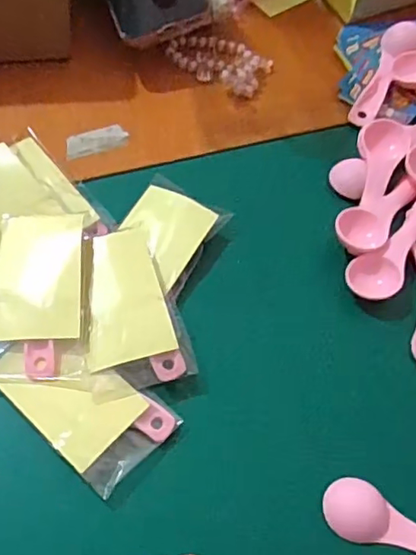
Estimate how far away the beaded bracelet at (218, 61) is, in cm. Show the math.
Edge pixels: (165, 43), (260, 83)
Physical size ≈ 9.0 cm
Size in the image = √((260 - 165)² + (83 - 43)²) = 103 px
Focal length ≈ 550 px
Depth = focal length · physical size / size in the image = 550 · 9.0 / 103 = 48.1 cm
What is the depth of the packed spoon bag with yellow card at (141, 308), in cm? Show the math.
Edge pixels: (103, 235), (147, 388)
Physical size ≈ 10.6 cm
Size in the image = √((147 - 103)² + (388 - 235)²) = 159 px
Depth = focal length · physical size / size in the image = 550 · 10.6 / 159 = 36.7 cm
